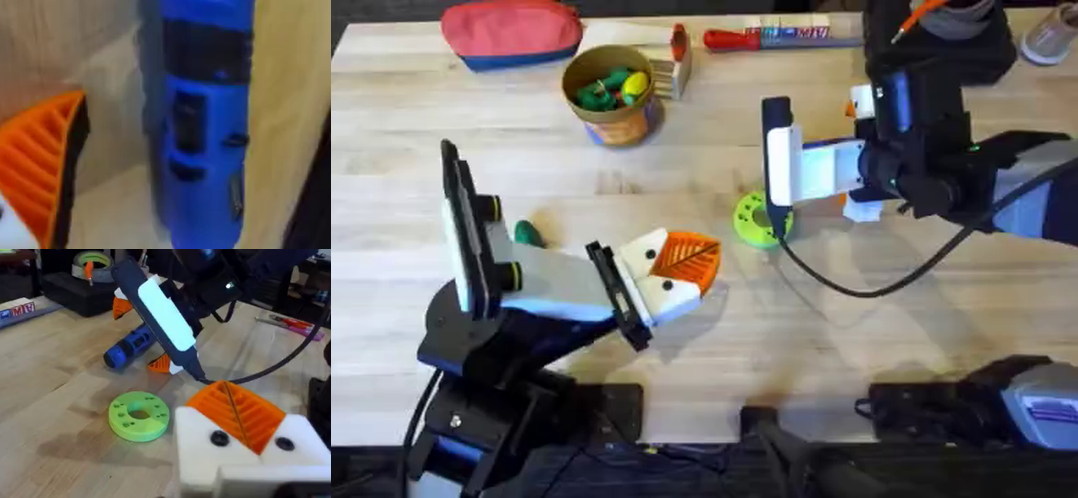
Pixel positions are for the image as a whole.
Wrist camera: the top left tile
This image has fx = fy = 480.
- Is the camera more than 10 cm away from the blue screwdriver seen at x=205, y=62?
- Yes.
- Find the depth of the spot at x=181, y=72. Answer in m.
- 0.185 m.
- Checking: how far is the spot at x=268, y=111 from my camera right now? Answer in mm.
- 314 mm.
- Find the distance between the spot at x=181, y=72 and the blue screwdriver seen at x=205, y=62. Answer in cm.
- 1.1 cm.
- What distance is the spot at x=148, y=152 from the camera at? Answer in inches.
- 10.0 in.
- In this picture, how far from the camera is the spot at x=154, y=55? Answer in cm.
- 21.7 cm.
